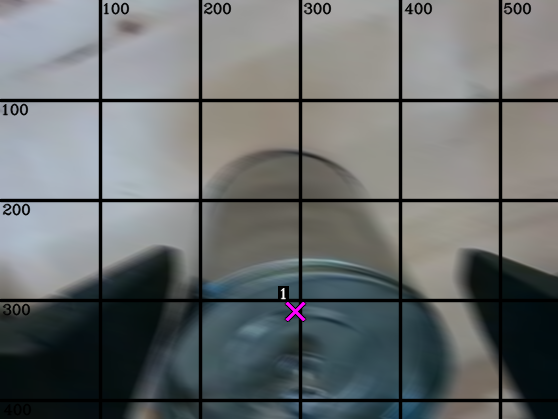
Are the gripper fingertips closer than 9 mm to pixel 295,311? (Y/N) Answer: N
